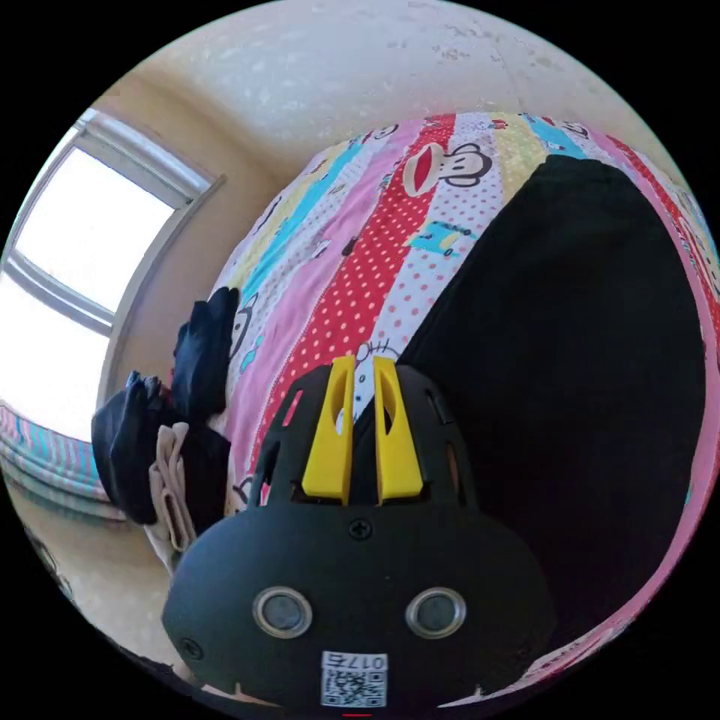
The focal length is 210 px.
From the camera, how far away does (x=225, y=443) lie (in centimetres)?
28.3

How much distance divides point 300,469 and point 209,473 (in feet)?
1.024

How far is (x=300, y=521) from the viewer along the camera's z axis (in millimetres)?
46

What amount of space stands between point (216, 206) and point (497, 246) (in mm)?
1094

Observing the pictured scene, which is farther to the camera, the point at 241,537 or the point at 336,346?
the point at 336,346

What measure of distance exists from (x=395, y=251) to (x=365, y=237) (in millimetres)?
65

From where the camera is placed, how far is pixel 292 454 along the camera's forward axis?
6.9cm

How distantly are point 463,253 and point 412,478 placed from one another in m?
0.197

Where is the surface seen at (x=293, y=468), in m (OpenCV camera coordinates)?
(-0.022, 0.033, 0.065)

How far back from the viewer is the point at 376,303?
0.659 feet

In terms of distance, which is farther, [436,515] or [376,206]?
[376,206]

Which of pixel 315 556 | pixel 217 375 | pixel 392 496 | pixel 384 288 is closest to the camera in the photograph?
pixel 315 556

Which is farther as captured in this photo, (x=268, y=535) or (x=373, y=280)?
(x=373, y=280)

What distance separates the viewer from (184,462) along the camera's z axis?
0.761 ft

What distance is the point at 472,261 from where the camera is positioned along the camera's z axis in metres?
0.142

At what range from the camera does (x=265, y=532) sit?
0.043 metres

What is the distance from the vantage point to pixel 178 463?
219 mm

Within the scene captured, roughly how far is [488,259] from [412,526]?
181 millimetres

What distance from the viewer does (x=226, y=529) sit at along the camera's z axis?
0.137 ft

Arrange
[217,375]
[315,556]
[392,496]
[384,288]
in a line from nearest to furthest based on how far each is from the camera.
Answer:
[315,556] < [392,496] < [384,288] < [217,375]

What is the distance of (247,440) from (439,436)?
27.0 cm

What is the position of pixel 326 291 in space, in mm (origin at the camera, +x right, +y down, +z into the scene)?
(-40, -99, 248)

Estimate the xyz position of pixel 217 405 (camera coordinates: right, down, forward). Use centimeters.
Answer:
(-25.1, 6.0, 32.3)
